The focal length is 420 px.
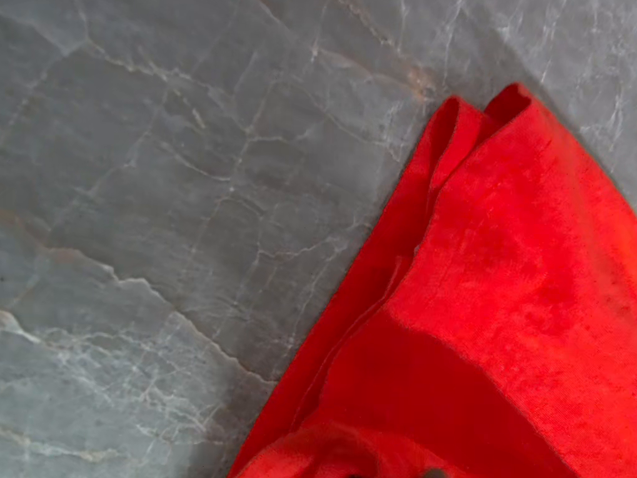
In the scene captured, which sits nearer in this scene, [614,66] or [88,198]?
[88,198]

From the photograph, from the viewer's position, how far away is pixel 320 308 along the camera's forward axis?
13.3cm

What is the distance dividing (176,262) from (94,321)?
2.3cm

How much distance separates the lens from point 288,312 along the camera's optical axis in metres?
0.131

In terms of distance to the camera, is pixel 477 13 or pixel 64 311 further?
pixel 477 13

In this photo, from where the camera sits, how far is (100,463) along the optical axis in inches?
4.70

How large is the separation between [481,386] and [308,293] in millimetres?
72

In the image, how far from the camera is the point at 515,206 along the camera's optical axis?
0.138 m

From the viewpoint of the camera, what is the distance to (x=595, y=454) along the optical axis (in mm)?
161

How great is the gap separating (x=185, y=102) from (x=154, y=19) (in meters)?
0.019

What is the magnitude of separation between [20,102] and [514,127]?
134 mm

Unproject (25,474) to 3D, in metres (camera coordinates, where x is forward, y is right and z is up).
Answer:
(0.115, -0.070, -0.054)

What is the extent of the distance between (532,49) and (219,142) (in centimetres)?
11.8

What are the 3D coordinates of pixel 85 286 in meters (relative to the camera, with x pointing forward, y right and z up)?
(0.116, -0.056, -0.011)

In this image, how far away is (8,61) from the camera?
109 mm

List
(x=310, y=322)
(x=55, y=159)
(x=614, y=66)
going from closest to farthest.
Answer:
1. (x=55, y=159)
2. (x=310, y=322)
3. (x=614, y=66)

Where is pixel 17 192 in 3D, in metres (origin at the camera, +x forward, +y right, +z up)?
(0.111, -0.067, 0.009)

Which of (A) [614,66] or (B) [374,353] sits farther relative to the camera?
(A) [614,66]

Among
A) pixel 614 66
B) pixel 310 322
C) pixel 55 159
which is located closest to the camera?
pixel 55 159

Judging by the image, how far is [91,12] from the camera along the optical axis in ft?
0.370

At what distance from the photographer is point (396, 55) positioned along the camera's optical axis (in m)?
0.135

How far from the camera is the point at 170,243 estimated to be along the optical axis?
4.75 inches

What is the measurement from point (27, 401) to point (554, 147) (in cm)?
16.7
